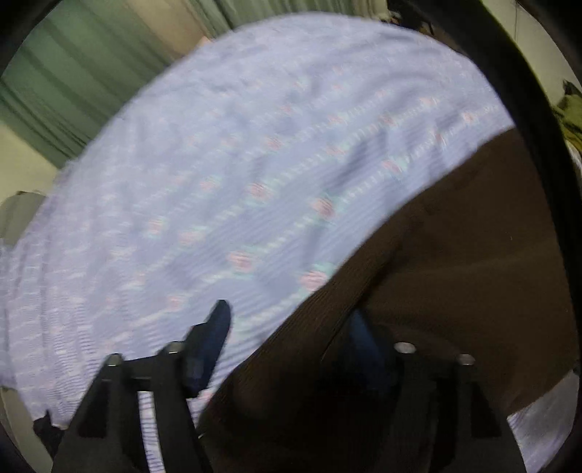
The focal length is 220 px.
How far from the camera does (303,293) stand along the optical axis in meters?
0.128

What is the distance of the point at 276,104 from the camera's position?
7.55 inches

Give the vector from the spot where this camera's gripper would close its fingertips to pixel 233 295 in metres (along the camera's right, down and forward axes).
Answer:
(-0.034, -0.004, 0.006)

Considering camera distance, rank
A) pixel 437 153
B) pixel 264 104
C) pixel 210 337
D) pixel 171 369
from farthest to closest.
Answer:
pixel 264 104, pixel 437 153, pixel 210 337, pixel 171 369

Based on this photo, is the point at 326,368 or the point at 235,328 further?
the point at 235,328

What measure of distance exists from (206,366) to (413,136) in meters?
0.203

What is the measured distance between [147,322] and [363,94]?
0.281 m

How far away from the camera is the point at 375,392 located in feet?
0.224

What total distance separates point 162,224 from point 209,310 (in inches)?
3.64

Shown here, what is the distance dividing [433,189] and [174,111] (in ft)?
1.109

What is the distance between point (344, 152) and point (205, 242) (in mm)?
121

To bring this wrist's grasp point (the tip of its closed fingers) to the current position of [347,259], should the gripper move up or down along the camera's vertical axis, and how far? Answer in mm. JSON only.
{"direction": "up", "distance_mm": 28}

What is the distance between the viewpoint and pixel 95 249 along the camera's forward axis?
20.0 centimetres

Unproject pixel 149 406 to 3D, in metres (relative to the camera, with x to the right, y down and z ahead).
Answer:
(-0.113, 0.130, 0.122)

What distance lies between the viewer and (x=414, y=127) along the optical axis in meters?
0.147

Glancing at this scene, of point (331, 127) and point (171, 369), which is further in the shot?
point (331, 127)

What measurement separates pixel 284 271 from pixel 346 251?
0.039 metres

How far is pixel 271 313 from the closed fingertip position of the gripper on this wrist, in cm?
1.1

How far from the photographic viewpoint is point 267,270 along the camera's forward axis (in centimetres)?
13.7

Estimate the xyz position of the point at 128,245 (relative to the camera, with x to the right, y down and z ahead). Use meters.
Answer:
(-0.156, -0.002, 0.180)

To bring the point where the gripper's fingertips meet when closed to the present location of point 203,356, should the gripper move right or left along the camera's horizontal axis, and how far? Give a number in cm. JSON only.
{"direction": "left", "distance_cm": 3.3}

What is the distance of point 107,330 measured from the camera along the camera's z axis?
0.521ft

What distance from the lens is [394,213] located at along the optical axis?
0.123 meters

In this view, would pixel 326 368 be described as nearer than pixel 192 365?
No

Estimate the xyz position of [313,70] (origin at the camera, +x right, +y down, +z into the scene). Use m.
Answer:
(0.031, -0.213, 0.206)

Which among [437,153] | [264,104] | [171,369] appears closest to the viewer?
[171,369]

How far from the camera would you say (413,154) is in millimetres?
140
